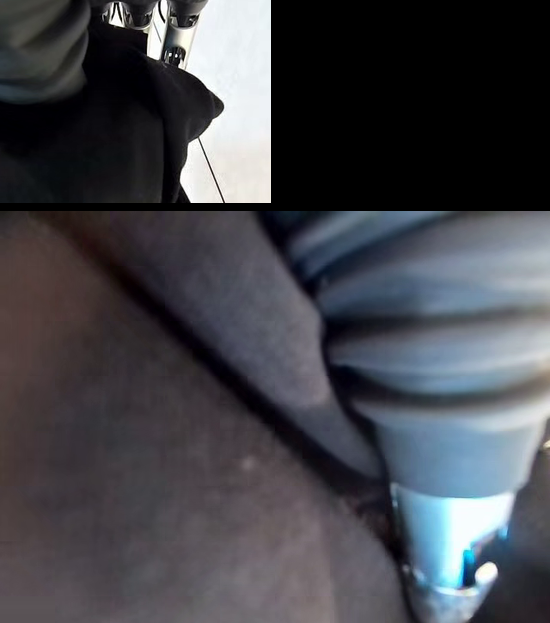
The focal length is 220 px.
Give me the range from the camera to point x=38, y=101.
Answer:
approximately 65 millimeters
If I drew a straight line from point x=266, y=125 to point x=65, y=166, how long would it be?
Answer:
approximately 576 millimeters
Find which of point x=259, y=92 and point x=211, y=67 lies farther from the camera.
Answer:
point x=211, y=67
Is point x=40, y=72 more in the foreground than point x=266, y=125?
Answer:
yes
